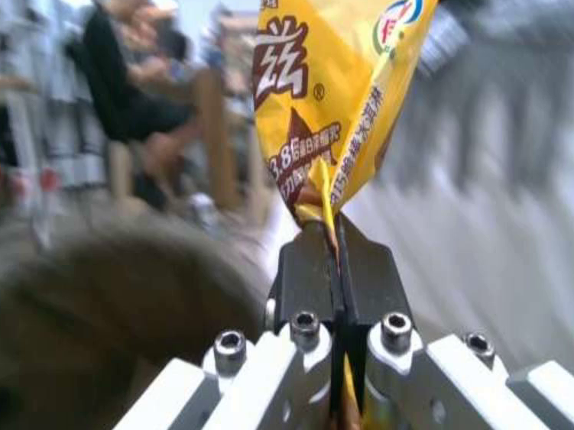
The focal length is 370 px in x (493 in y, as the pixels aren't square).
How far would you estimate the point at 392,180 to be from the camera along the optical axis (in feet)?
1.432

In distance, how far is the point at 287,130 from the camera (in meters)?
0.145

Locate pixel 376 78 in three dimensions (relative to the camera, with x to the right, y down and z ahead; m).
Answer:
(0.031, -0.036, 0.130)

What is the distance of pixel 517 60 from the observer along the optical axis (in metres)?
0.275

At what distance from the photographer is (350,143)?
0.439 feet

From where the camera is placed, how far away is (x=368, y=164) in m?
0.137

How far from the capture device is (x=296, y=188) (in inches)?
5.64

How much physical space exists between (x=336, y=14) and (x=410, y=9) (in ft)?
0.088

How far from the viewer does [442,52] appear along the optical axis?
32.3cm

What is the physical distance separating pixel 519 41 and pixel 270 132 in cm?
22.9

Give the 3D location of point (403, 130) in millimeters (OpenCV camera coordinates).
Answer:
(124, -67, 393)

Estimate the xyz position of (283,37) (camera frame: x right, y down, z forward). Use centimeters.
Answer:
(-0.1, -5.2, 14.6)

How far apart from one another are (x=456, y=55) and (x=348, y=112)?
22.5 cm

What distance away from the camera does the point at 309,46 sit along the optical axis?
5.56 inches

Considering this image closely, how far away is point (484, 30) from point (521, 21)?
1.06 inches

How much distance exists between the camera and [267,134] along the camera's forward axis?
0.147 m

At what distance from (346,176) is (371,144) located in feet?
0.043
